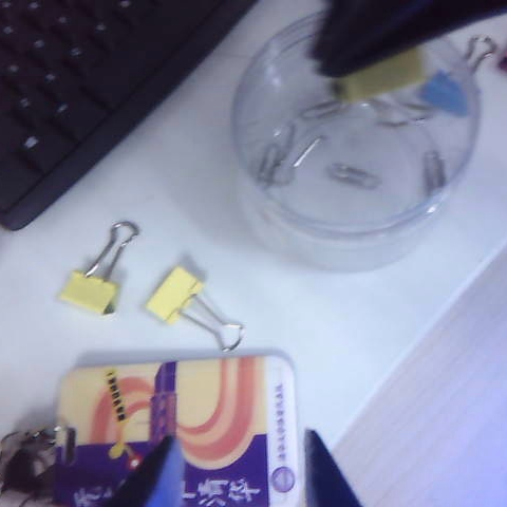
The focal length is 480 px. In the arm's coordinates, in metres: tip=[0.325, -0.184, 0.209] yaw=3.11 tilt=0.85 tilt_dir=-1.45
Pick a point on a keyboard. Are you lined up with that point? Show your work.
Keyboard: at (48, 83)
Going straight down, the gripper lands at: (314, 433)
Gap right in the picture ≈ -0.142 m
Gap up in the picture ≈ 0.173 m
Picture right, in the arm's axes = (cos(yaw), sin(yaw)) = (cos(3.11), sin(3.11)) = (-1.000, 0.032)
Picture up, in the arm's axes = (-sin(yaw), cos(yaw)) = (-0.032, -1.000)
Move = gap right × picture right + gap up × picture up = -0.142 × (-1.000, 0.032) + 0.173 × (-0.032, -1.000) = (0.136, -0.178) m
Goal = tip + move = (0.325, -0.184) + (0.136, -0.178) = (0.461, -0.362) m
Distance to move = √(0.136² + (-0.178)²) = 0.224 m
Lined up (within 0.02 m)? 0.224 ≥ 0.02, so no
